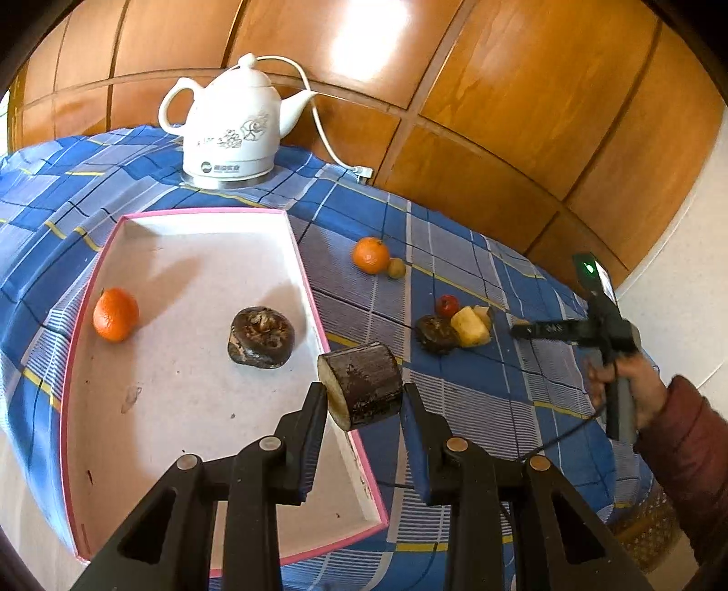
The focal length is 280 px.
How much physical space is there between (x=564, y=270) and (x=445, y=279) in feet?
1.58

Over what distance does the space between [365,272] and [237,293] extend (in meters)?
0.14

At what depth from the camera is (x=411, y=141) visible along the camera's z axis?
44.5 cm

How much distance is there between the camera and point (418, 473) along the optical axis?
0.07m

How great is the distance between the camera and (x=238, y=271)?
24.1 cm

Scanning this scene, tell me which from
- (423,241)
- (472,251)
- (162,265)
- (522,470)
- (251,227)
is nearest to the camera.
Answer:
(522,470)

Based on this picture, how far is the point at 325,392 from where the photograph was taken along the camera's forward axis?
111 mm

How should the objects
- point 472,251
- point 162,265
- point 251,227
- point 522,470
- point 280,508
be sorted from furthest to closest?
point 472,251 > point 251,227 > point 162,265 > point 280,508 > point 522,470

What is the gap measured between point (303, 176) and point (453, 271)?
294mm

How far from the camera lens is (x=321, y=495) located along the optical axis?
5.87 inches

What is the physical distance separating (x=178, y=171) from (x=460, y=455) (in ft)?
1.60

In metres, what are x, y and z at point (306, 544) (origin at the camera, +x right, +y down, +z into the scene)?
(-0.033, 0.136, 0.124)

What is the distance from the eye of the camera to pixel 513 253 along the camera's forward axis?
546 millimetres

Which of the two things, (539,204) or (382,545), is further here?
(539,204)

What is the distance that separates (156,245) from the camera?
22.3 centimetres

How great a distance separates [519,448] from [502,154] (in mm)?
504

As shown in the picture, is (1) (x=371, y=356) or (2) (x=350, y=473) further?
(2) (x=350, y=473)

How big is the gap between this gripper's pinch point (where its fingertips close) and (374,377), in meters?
0.02

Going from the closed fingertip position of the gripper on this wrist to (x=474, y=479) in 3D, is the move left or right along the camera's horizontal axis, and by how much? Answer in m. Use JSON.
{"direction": "right", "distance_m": 0.030}

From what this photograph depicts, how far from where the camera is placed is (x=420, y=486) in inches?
2.76

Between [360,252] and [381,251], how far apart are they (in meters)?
0.02

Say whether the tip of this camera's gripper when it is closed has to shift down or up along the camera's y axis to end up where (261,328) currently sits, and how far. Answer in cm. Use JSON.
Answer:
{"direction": "up", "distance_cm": 2.7}

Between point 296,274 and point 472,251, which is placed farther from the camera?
point 472,251

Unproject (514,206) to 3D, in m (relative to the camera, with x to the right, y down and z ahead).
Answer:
(0.328, -0.238, 0.502)

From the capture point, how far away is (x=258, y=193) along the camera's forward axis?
340 millimetres

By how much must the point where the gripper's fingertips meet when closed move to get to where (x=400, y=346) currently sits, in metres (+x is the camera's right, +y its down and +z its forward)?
(0.037, -0.008, 0.130)

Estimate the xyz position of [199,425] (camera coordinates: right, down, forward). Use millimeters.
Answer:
(-104, 70, 148)
